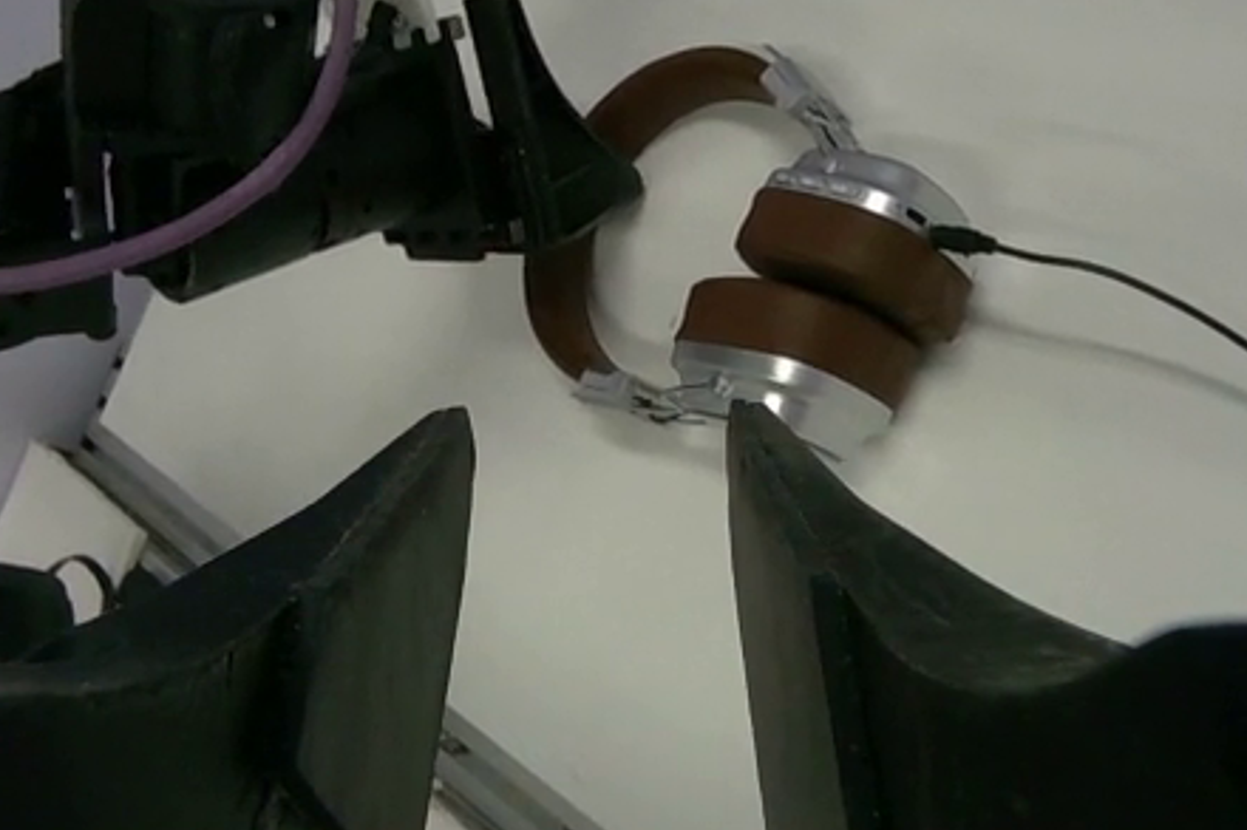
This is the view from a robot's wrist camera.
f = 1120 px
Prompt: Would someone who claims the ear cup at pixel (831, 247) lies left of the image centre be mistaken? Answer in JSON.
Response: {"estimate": "yes"}

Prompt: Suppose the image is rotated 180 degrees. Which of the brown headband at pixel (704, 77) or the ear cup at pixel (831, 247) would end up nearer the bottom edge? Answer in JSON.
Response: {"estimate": "the brown headband"}

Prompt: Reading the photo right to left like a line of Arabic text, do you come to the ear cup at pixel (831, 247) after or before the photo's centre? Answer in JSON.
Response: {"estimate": "before"}

